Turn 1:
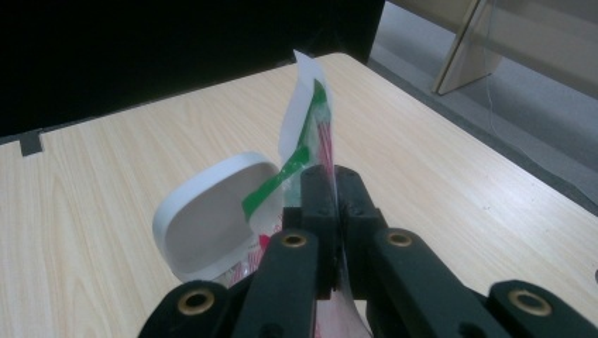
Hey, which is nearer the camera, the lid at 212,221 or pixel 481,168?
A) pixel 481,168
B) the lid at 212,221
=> B
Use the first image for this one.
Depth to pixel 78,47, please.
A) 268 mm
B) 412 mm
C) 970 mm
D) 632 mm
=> D
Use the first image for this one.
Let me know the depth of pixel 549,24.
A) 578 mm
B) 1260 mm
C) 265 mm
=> B
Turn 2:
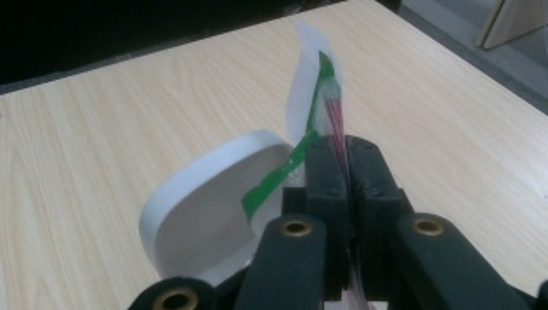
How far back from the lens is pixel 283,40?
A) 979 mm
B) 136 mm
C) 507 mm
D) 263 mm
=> C
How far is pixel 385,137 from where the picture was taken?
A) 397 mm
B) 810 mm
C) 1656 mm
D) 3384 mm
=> A
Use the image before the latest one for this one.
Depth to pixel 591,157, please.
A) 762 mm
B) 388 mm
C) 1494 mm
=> C
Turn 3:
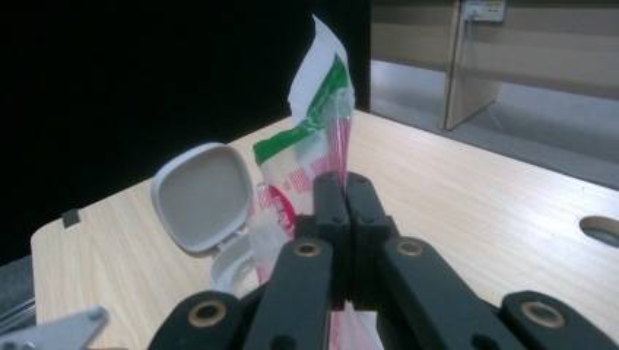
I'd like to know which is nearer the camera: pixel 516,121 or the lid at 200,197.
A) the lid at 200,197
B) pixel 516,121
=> A
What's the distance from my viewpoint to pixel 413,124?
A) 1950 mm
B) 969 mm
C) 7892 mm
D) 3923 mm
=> A
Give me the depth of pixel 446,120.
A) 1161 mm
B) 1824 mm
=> B
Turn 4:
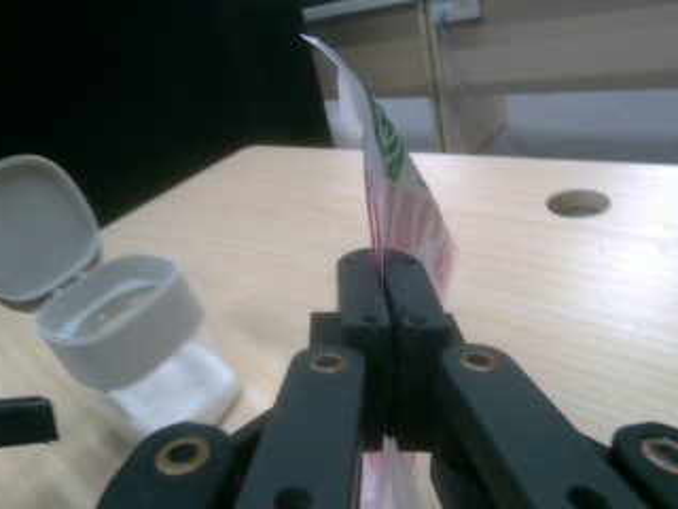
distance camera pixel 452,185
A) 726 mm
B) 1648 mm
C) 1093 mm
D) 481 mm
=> D
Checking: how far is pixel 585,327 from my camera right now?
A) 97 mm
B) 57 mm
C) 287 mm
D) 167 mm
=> C
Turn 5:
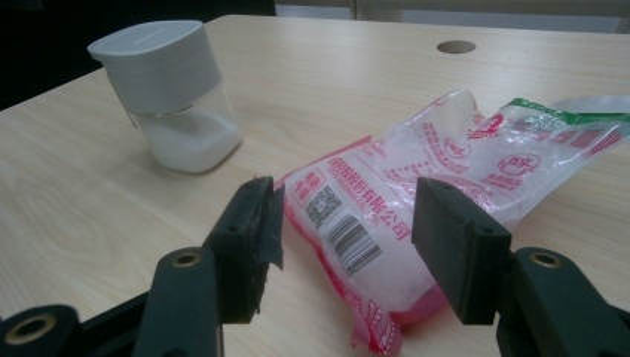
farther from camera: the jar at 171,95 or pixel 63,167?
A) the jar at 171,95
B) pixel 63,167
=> B
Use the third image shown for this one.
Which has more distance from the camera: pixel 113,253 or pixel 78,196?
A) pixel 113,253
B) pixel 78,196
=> B
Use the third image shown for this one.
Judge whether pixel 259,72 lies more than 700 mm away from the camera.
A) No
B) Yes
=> B
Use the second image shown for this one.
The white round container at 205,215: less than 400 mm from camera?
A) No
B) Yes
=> B
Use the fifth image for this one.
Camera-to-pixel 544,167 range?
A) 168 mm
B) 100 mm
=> A
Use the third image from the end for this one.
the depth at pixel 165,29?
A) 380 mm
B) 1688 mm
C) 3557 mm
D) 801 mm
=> D
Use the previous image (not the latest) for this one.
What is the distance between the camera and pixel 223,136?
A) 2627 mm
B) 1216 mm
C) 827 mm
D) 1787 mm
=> B
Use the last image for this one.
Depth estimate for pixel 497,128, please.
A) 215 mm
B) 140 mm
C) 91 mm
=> A
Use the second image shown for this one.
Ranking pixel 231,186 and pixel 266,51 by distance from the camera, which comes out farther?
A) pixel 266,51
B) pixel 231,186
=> A
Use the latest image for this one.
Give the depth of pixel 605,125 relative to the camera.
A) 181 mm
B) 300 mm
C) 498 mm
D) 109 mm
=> A
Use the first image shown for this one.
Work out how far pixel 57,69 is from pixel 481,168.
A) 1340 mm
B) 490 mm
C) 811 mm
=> C
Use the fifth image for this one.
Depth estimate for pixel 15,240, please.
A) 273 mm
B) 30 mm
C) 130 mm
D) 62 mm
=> A
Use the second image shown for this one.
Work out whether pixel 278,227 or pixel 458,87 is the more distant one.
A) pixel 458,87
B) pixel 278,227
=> A
